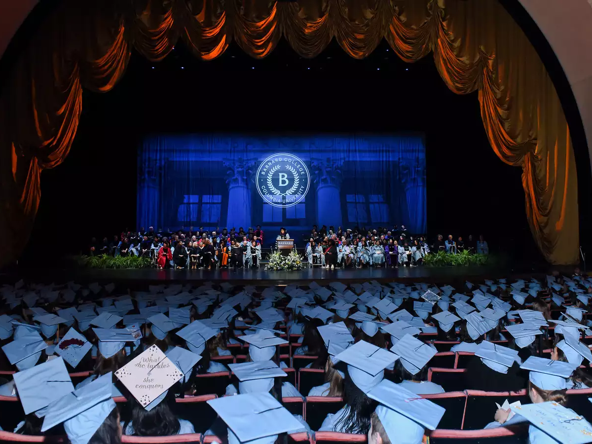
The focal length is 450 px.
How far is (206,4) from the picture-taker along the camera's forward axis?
1099cm

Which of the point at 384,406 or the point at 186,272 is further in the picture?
the point at 186,272

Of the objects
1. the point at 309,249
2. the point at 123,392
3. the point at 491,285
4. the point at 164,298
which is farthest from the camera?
the point at 309,249

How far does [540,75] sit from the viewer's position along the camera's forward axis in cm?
1262

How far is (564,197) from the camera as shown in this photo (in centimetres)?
1232

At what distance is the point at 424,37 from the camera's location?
456 inches

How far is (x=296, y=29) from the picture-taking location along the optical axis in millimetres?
11399

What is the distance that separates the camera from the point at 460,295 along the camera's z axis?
19.6 feet

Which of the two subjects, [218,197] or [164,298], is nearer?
[164,298]

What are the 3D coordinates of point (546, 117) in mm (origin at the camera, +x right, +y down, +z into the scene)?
(6896, -2887, 12555)

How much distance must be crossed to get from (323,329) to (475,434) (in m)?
1.92

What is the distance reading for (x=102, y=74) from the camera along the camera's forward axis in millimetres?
11112

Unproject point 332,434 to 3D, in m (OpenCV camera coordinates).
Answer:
(0.15, 0.87, 1.86)

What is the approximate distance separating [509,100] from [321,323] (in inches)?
408

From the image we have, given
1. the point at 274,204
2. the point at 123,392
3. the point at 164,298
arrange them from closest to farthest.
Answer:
the point at 123,392 → the point at 164,298 → the point at 274,204

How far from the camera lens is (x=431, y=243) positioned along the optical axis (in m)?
17.1

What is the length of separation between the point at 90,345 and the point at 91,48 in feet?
32.7

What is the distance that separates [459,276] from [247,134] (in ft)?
35.6

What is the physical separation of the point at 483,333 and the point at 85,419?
3.29 meters

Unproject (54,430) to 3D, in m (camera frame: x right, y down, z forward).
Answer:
(-1.07, 0.92, 2.00)

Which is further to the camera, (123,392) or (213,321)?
(213,321)

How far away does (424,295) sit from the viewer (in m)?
5.95

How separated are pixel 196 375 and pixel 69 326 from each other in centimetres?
211
